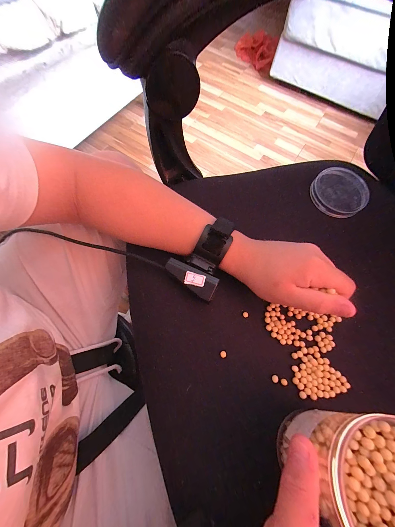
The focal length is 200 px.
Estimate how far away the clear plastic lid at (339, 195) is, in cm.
32.9
